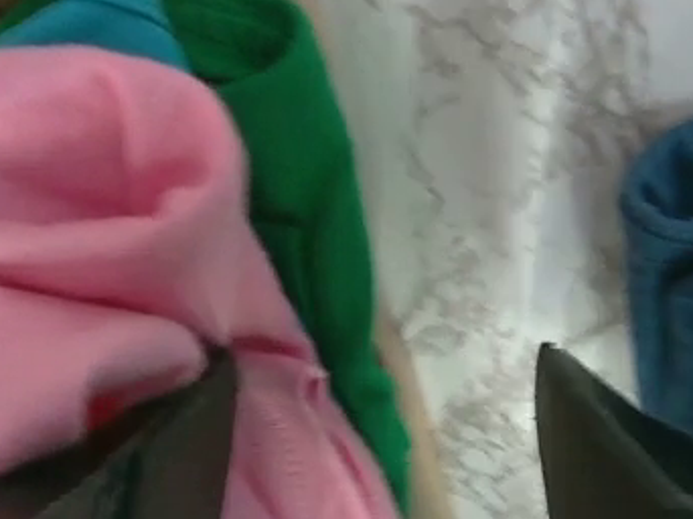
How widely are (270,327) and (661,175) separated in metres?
0.068

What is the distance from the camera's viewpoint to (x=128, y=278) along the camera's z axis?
0.353ft

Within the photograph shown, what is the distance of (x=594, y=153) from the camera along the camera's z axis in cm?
13.7

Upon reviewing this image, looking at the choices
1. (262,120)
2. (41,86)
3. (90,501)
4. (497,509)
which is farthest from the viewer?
(497,509)

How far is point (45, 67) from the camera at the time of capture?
0.109m

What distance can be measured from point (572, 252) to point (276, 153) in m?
0.058

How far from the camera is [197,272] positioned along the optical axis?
0.368 feet

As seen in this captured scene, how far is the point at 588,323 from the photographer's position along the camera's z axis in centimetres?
15.5

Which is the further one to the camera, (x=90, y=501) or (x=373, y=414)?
(x=373, y=414)

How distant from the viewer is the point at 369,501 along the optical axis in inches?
5.79

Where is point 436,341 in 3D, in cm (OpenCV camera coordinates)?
(2.0, 1.8, 17.2)

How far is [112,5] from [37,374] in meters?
0.055

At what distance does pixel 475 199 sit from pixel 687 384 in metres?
0.051

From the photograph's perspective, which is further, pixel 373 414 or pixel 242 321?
pixel 373 414

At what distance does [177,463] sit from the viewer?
108mm

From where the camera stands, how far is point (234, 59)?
0.135 metres

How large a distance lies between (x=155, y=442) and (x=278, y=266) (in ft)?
0.178

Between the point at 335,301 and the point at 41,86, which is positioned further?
the point at 335,301

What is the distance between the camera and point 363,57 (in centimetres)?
14.3

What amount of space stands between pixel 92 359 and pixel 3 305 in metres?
0.016

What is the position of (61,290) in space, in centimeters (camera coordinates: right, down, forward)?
(-3.8, 0.4, 10.9)

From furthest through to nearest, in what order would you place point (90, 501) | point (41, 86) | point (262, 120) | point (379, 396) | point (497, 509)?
point (497, 509) > point (379, 396) > point (262, 120) > point (41, 86) > point (90, 501)

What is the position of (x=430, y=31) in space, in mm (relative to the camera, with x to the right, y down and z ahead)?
(15, -39, 136)
